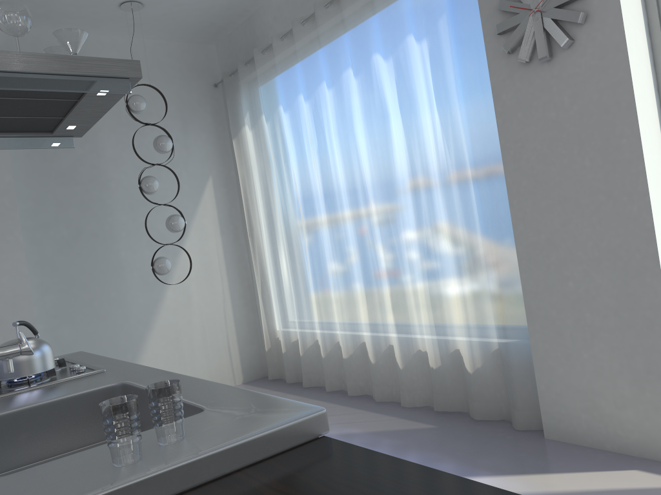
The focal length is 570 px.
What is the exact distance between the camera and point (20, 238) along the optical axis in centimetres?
396

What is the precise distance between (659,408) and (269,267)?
3.62 metres

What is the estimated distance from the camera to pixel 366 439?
364 cm

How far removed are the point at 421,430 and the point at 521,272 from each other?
122cm

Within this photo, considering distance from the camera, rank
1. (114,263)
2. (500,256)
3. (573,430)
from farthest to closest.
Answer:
(114,263) > (500,256) > (573,430)

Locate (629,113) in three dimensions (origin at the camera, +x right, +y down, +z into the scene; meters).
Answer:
(1.38, -0.62, 2.64)

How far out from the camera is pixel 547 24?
285cm

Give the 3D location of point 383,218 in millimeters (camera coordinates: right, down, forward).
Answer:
(378, -211, 4114)

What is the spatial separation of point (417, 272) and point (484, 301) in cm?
55

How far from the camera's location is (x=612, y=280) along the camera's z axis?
2801 mm

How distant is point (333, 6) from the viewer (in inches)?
171

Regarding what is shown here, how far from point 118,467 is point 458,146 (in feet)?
9.70

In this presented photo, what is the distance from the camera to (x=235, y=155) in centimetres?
572

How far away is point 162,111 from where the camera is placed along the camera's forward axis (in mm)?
5569

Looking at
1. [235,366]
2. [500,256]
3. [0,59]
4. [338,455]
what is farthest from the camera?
[235,366]

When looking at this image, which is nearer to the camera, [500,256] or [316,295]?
[500,256]

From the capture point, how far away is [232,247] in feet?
19.3

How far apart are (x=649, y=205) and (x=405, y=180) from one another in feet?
5.34

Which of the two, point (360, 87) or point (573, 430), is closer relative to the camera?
point (573, 430)

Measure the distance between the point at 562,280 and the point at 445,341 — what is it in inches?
41.3

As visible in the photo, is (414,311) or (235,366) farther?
(235,366)

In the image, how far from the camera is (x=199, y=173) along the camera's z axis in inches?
226

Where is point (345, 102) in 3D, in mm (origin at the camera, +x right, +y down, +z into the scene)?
(116, -1104, 4361)
